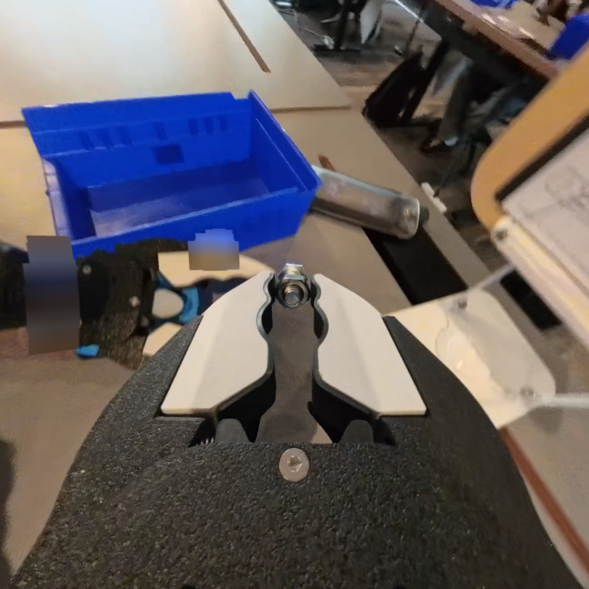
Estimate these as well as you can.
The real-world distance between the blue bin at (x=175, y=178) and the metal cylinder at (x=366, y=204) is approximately 32.0 centimeters.
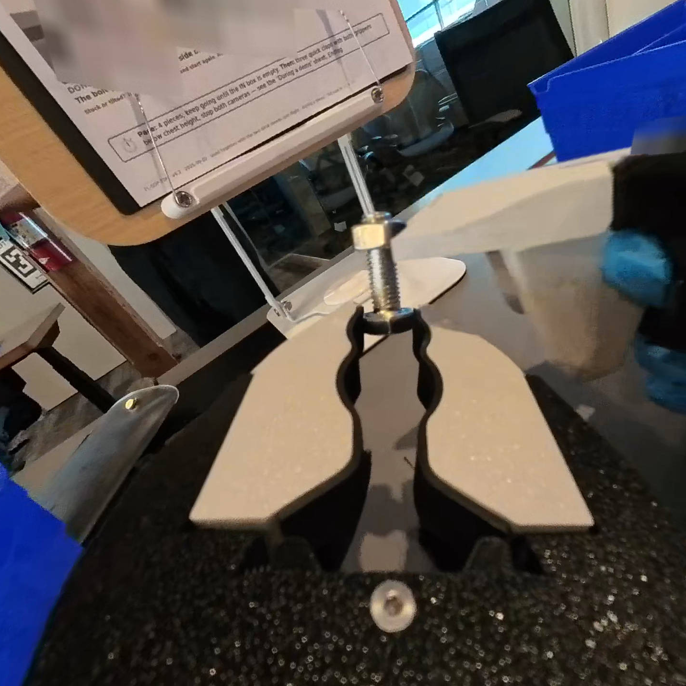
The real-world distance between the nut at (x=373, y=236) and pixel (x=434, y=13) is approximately 605.7 centimeters.
